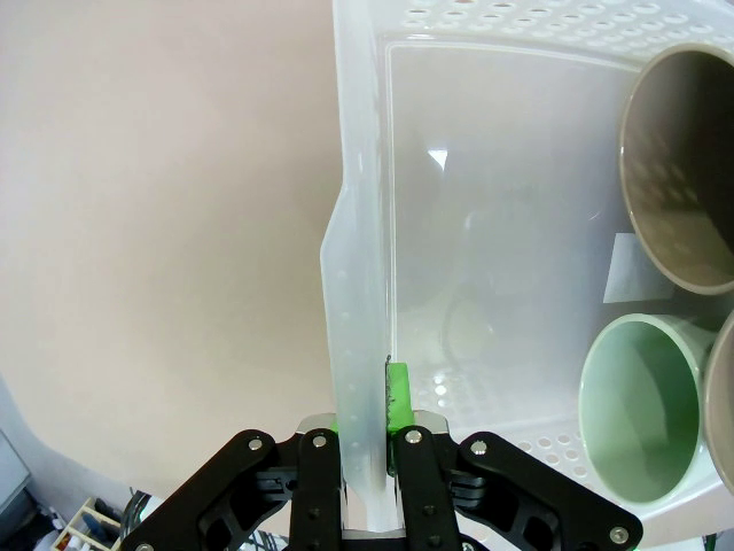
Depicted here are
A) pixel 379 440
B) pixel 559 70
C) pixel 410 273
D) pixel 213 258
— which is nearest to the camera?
pixel 379 440

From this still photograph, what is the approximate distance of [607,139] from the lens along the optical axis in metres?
0.174

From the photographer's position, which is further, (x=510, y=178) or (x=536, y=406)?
(x=536, y=406)

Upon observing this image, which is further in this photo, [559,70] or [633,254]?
[633,254]

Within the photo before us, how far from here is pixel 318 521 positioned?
0.078m

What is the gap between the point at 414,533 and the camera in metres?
0.075

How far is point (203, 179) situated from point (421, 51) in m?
0.143

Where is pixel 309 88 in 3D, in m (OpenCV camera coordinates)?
(-0.030, -0.099, 0.197)

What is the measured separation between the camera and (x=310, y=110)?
0.202m

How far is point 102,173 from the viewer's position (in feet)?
0.794

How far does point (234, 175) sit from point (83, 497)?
12.087 feet

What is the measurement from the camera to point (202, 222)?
9.51 inches

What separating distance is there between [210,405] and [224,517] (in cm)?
24.8

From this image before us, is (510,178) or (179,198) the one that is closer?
(510,178)

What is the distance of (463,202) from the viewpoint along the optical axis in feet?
0.651

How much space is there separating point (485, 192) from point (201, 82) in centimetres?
16.7

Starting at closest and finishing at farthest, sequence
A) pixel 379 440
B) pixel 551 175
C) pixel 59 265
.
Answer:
pixel 379 440 < pixel 551 175 < pixel 59 265

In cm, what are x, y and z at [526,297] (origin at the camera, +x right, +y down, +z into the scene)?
(8.8, 0.9, 21.6)

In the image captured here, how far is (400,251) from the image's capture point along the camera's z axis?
0.214 metres

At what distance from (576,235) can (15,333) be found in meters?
0.535

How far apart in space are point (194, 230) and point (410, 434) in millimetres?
197

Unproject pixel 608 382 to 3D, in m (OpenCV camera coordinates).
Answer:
(0.124, 0.052, 0.185)

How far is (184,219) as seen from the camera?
0.244m
